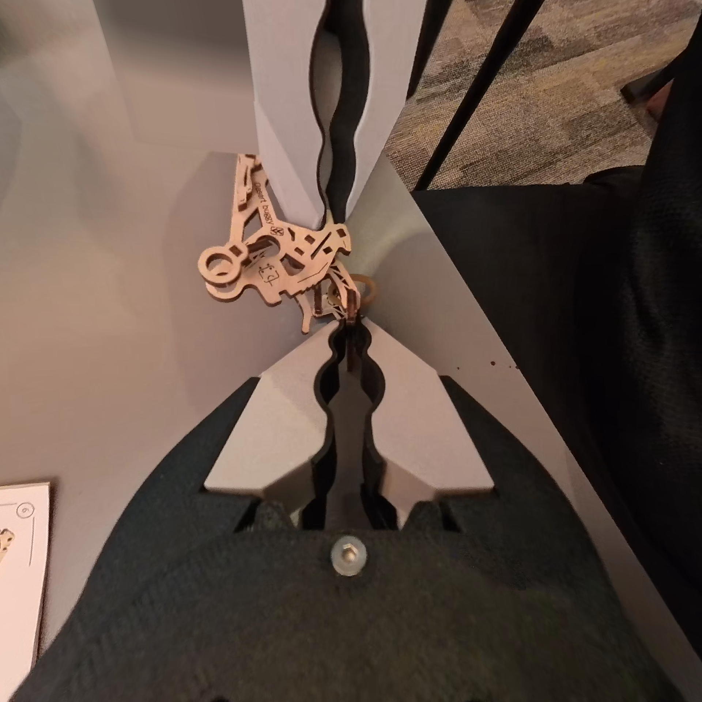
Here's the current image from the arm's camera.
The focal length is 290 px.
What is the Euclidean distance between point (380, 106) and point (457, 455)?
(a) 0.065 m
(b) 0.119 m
b
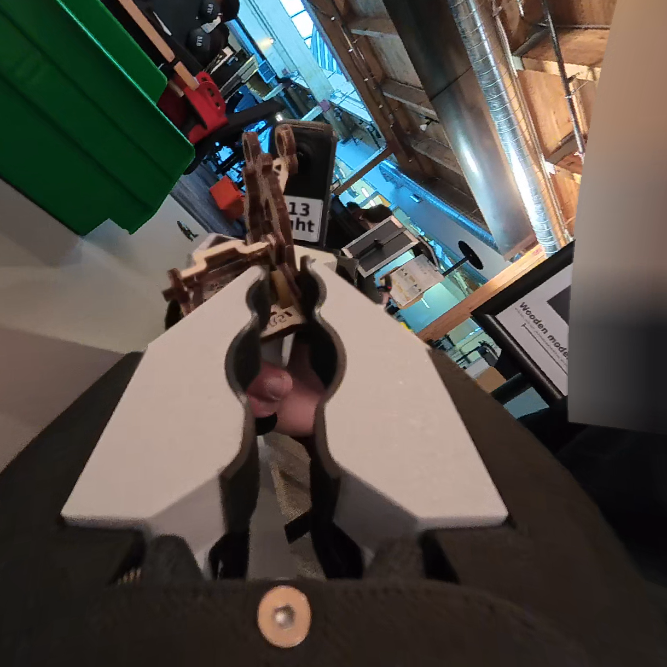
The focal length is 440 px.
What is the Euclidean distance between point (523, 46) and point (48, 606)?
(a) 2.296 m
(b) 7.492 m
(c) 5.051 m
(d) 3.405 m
c
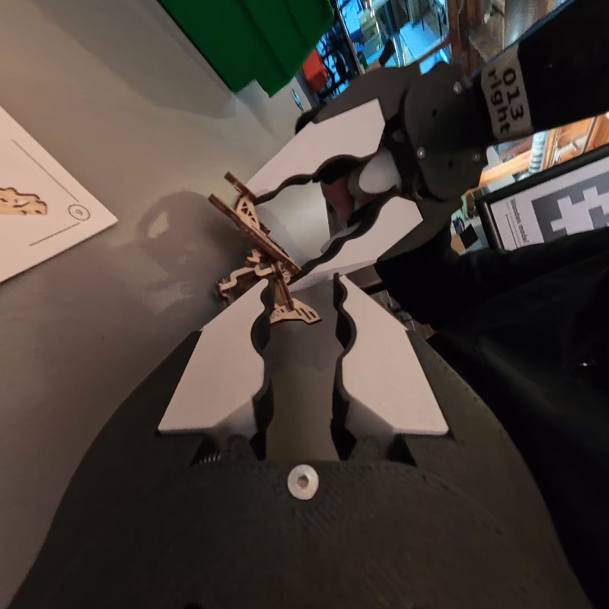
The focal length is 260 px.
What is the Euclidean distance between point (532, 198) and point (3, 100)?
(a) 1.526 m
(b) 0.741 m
b
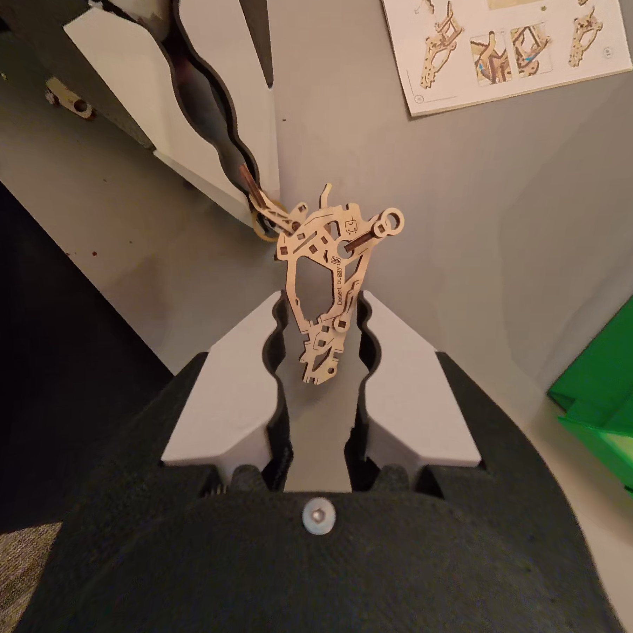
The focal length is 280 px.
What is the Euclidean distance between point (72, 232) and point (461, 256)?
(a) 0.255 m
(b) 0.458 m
a
